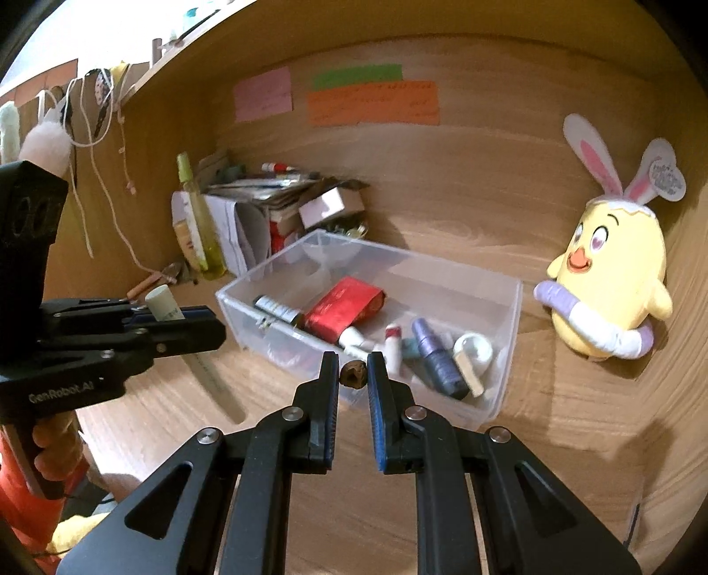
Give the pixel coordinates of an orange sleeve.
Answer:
(21,511)

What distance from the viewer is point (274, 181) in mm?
356

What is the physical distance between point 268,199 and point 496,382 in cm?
34.3

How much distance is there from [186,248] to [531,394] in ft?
1.775

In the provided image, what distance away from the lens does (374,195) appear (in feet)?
1.323

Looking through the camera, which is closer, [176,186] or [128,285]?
[128,285]

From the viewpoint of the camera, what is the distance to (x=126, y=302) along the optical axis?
138 millimetres

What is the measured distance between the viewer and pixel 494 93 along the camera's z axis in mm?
235

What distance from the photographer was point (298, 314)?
264 millimetres

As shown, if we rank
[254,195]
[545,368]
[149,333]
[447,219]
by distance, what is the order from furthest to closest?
1. [447,219]
2. [254,195]
3. [545,368]
4. [149,333]

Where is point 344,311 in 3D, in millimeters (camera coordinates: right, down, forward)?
(-5, 19, 298)

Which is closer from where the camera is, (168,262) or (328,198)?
(328,198)

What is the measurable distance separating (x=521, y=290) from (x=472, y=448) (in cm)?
20.4

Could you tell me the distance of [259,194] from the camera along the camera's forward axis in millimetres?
337

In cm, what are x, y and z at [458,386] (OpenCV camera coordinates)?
(8.6, 7.3, 19.6)

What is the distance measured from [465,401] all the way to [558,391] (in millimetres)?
108

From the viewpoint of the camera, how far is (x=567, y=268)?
0.741ft

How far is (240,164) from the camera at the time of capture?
0.490 metres
